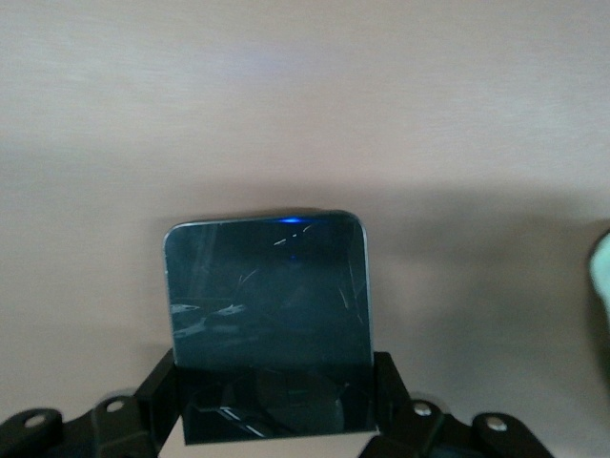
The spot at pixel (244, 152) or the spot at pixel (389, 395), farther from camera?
Between the spot at pixel (389, 395) and the spot at pixel (244, 152), the one that lies farther from the camera is the spot at pixel (244, 152).
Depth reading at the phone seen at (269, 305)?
The phone seen at (269, 305) appears at a camera distance of 13.6cm.
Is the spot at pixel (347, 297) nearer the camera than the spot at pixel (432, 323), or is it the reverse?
Comparing the spot at pixel (347, 297) and the spot at pixel (432, 323), the smaller distance from the camera belongs to the spot at pixel (347, 297).
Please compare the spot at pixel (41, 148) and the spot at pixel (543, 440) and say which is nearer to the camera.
Comparing the spot at pixel (41, 148) with the spot at pixel (543, 440), the nearer to the camera is the spot at pixel (41, 148).
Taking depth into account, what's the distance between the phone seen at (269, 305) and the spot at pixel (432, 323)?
Taking depth into account, the phone seen at (269, 305) and the spot at pixel (432, 323) are 8.5cm apart.
